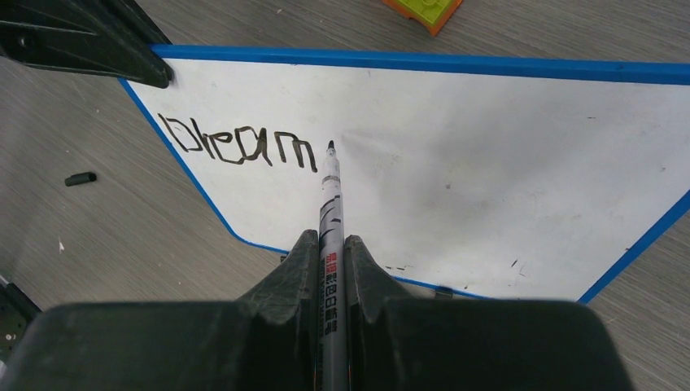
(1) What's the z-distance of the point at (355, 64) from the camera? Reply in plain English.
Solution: About 154mm.
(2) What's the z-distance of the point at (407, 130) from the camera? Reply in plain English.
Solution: About 169mm.
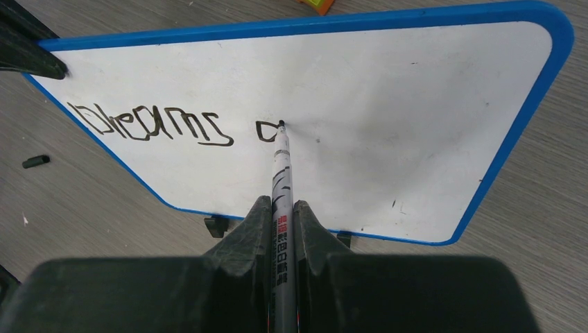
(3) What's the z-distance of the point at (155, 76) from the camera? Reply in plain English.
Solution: About 171mm.
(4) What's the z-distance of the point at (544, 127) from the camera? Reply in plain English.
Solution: About 253mm.
